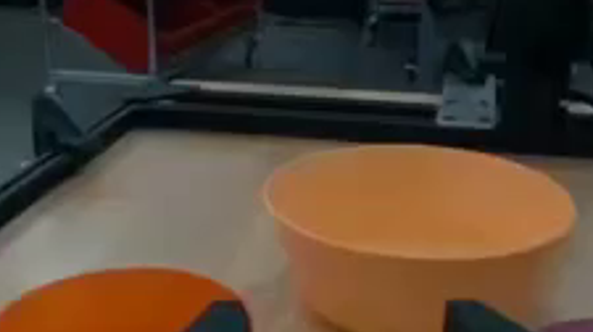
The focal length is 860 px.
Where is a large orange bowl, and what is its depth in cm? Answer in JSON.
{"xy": [423, 225], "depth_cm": 53.8}
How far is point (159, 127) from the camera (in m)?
0.825
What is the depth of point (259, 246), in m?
0.576
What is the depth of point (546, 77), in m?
0.721
